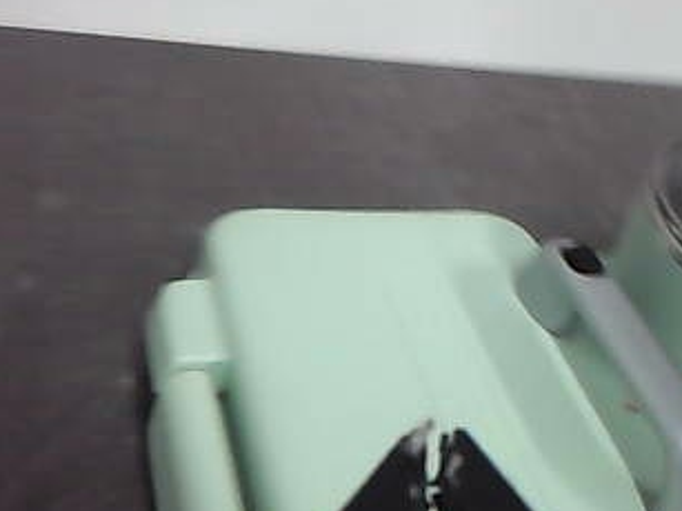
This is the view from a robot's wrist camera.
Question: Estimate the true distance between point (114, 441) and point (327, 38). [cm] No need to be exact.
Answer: 43 cm

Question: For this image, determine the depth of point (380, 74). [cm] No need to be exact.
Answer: 78 cm

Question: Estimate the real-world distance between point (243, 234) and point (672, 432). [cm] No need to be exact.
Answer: 20 cm

